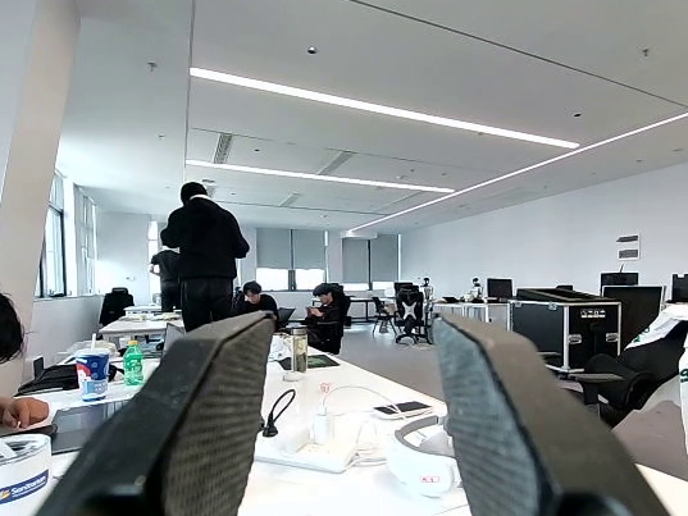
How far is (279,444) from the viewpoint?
0.692 m

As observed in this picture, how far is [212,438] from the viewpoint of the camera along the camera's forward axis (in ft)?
0.209

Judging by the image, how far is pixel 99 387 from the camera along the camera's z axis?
1137mm

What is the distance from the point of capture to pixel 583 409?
0.187 ft

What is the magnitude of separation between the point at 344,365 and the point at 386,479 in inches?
35.91

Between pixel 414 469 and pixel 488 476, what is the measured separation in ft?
1.934

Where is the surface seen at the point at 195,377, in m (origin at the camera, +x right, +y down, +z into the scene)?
(-0.025, 0.020, 0.063)

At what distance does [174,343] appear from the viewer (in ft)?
0.237

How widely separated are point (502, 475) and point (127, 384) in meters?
1.467

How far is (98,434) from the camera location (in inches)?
2.17

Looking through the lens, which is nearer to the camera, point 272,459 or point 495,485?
point 495,485

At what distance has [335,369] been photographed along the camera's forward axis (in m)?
1.462

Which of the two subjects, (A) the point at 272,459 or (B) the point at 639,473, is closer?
(B) the point at 639,473

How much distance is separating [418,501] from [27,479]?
494mm

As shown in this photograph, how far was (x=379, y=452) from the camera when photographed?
2.344 ft

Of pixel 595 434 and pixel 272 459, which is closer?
pixel 595 434

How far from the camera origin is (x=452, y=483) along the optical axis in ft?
1.802

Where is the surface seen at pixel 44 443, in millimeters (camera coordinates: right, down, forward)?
(-327, 202, 408)

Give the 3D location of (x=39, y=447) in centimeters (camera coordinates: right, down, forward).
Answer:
(-32.7, 20.3, 40.0)

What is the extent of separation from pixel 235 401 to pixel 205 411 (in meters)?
0.012

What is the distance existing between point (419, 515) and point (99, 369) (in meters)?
1.045
